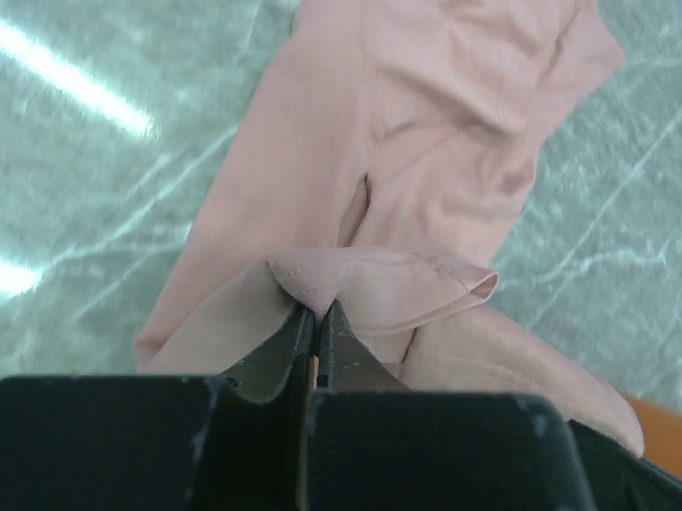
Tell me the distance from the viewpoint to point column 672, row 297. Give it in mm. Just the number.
508
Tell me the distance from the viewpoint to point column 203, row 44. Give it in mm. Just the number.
235
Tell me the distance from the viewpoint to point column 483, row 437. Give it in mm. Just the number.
31
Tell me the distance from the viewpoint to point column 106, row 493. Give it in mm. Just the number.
28
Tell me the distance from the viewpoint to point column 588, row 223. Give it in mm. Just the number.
412
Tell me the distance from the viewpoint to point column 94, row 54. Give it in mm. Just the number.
214
